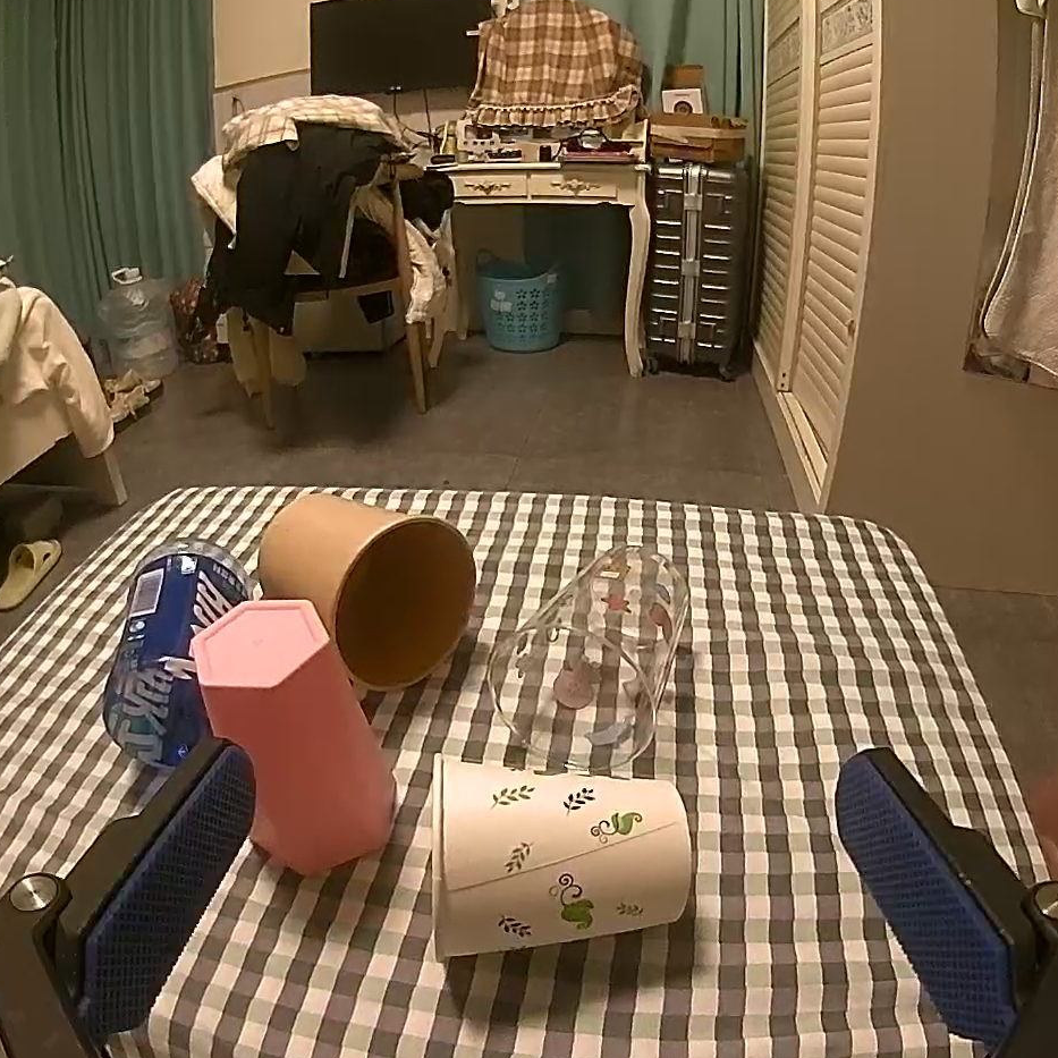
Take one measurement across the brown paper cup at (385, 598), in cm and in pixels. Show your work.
True span ≈ 11.3 cm
Endpoints: (257, 571), (467, 616)
Apparent span = √((467 − 257)² + (616 − 571)²) = 215 px
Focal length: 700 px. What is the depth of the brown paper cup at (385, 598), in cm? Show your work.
Distance from the camera = focal length × true span ÷ apparent span = 700 × 11.3 ÷ 215 = 36.8 cm
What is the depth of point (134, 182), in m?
2.66
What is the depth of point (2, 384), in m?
1.10
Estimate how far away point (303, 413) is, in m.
2.06
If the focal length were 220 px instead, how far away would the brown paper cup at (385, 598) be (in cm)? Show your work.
Distance from the camera = focal length × true span ÷ apparent span = 220 × 11.3 ÷ 215 = 11.6 cm
